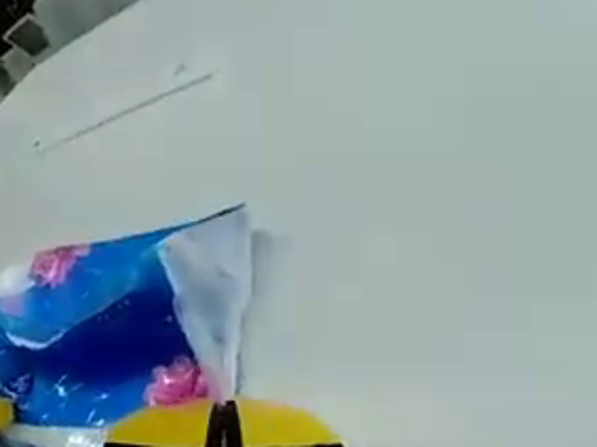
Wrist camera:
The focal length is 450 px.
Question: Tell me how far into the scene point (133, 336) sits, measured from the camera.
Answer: 5.5 in

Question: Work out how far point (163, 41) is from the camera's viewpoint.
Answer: 18.4 in

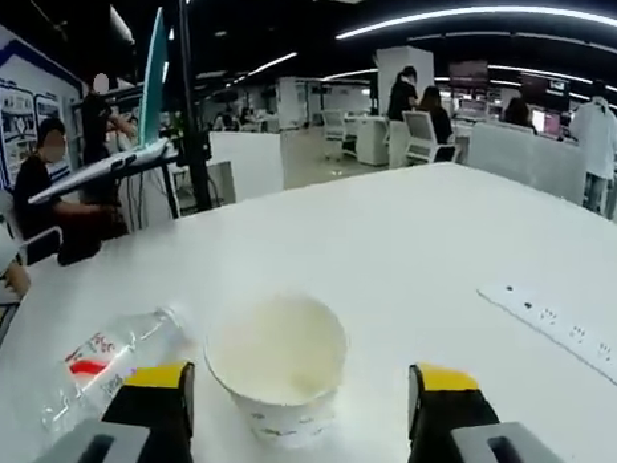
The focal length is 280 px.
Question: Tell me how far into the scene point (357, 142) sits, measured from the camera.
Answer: 164.5 in

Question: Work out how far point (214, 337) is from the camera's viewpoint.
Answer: 5.0 in

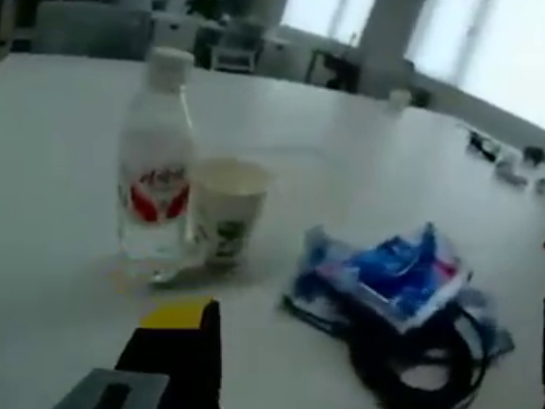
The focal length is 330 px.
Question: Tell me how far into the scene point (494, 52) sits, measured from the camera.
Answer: 76.2 in

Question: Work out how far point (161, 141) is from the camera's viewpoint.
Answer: 8.1 in

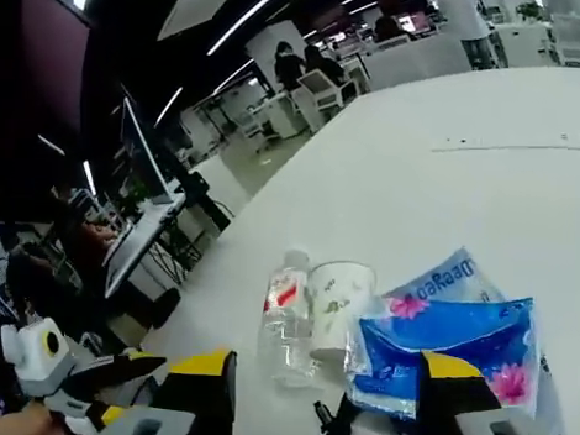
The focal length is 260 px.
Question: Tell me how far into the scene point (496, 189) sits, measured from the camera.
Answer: 10.1 in

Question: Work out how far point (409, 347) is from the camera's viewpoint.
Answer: 5.8 in

